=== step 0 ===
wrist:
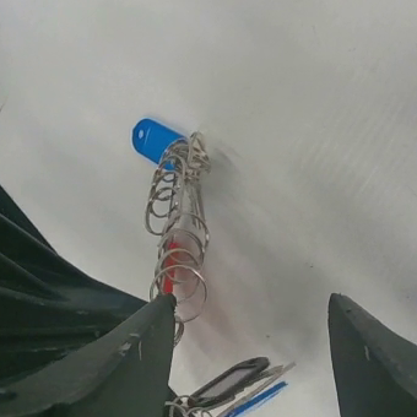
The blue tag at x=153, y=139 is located 17.5 centimeters from the end effector's fingertips.
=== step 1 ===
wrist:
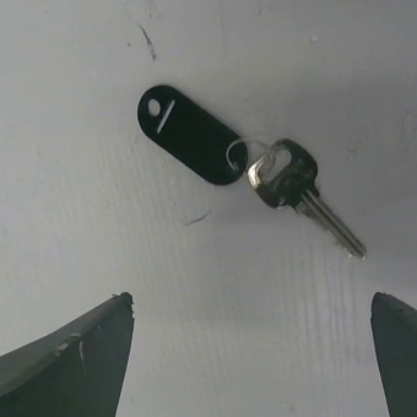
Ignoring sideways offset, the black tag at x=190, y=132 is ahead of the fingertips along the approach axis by 6.8 centimeters.
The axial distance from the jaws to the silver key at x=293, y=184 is 5.0 centimeters.
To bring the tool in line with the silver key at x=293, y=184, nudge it right.
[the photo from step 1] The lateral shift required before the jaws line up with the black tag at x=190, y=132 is 2.3 centimeters to the left.
